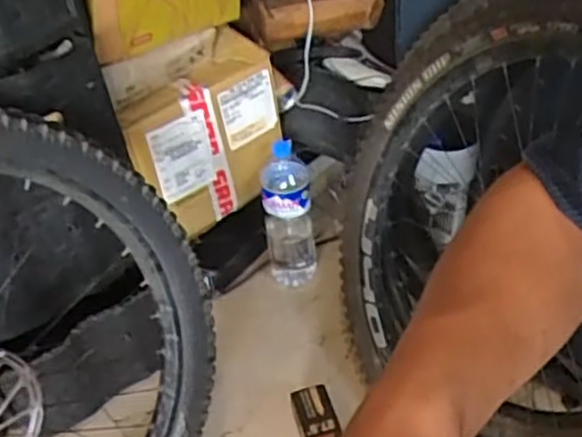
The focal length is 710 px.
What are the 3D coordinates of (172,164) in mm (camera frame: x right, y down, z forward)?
(-192, -88, 1158)

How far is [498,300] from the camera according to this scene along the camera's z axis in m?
0.323

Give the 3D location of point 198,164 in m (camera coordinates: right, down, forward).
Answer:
(-0.155, -0.090, 1.191)

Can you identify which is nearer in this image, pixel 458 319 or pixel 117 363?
pixel 458 319

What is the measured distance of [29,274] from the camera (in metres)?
1.041

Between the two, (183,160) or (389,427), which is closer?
(389,427)

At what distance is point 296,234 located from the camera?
1.337m

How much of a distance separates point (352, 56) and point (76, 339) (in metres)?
0.700

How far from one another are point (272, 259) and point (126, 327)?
364 mm

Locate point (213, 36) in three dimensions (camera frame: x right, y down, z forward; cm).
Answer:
(-12.6, -29.7, 116.3)

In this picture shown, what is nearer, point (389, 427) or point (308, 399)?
point (389, 427)

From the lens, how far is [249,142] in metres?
1.242

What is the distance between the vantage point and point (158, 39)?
114.6 cm

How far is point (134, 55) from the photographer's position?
105.7 centimetres

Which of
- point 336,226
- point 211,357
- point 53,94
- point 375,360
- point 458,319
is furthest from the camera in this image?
point 336,226

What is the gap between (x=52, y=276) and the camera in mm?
1073

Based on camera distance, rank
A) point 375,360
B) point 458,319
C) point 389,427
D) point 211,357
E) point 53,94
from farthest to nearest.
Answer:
1. point 375,360
2. point 211,357
3. point 53,94
4. point 458,319
5. point 389,427

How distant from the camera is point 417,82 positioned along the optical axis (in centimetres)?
107.9

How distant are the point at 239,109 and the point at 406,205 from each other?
331mm

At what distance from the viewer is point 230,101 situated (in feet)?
3.795

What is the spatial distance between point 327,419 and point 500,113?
537mm

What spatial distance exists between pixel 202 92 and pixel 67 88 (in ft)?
0.841

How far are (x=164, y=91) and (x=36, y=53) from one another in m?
0.259
